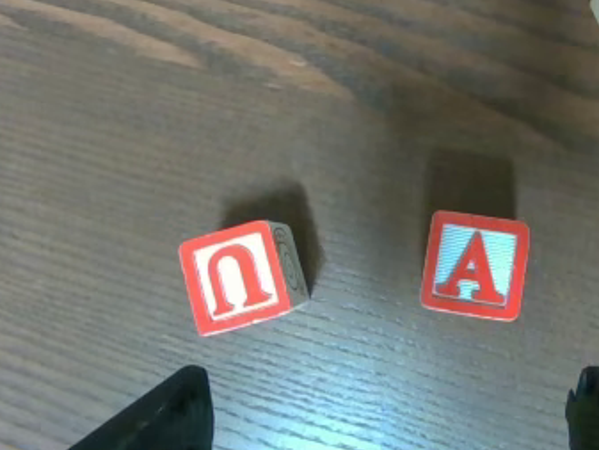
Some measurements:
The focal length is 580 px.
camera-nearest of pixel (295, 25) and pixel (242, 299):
pixel (242, 299)
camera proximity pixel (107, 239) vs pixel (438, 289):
pixel (438, 289)
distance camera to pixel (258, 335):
0.21 m
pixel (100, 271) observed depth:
0.23 m
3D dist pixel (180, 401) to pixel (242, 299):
0.09 m
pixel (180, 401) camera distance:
0.09 m
